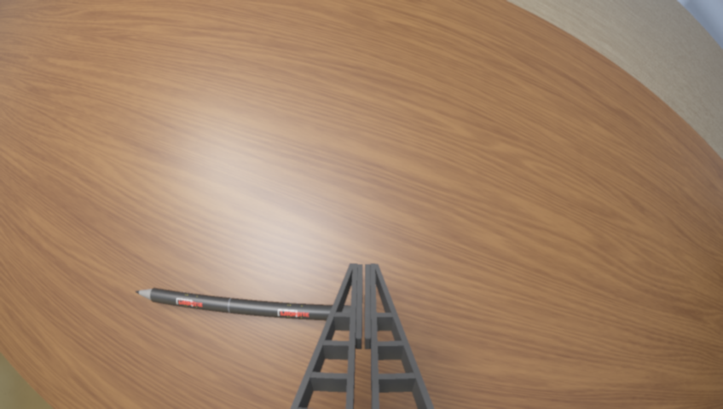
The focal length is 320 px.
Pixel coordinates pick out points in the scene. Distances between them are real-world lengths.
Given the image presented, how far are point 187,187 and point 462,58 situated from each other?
0.796 feet

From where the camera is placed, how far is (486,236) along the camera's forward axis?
0.682 feet

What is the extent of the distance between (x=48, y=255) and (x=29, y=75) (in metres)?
0.244

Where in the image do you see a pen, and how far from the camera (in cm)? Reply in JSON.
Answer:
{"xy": [240, 305], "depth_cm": 17.2}

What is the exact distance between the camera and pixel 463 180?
21.8 cm

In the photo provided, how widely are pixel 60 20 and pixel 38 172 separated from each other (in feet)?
0.788

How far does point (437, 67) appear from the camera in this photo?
0.244 metres

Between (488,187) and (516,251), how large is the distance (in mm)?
50

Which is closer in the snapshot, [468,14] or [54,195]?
[54,195]

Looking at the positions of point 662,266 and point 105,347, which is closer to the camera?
point 105,347

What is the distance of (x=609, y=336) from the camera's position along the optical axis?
0.195m

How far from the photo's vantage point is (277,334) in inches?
7.03

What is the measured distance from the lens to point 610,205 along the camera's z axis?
8.95 inches

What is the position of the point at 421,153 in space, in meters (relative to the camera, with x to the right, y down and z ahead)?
(0.042, -0.035, 0.220)

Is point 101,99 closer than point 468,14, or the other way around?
point 101,99

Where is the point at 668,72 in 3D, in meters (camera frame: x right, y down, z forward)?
(2.242, -0.964, 1.437)

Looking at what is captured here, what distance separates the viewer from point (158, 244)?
18.5 cm

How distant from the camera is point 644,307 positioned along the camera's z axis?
0.205m
